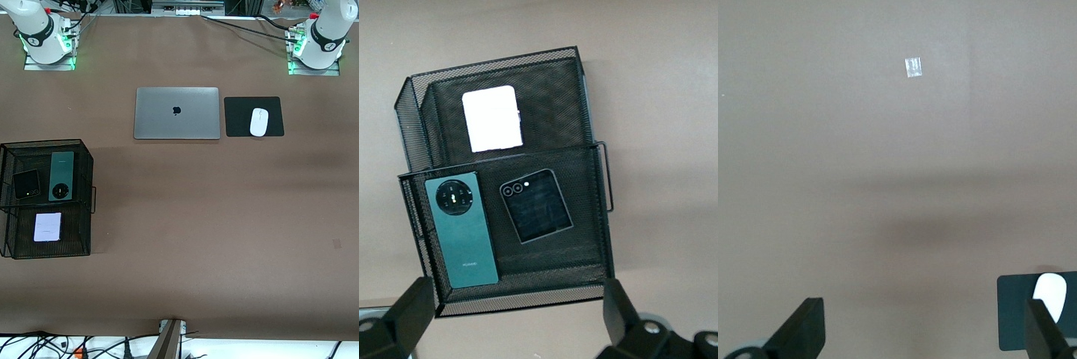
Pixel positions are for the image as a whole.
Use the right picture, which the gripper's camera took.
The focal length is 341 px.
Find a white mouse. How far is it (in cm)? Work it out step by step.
Position in the image: (1049, 294)
Opposite edges: (1034, 292), (1065, 300)
Span in pixels = √((1065 - 1034)² + (300 - 292)²) = 32 px
Physical span ≈ 6.0 cm
Distance = focal length · physical span / span in pixels = 341 · 6.0 / 32 = 63.9 cm
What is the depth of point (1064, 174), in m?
0.597
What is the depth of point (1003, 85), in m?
0.566
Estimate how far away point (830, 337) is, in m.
0.660
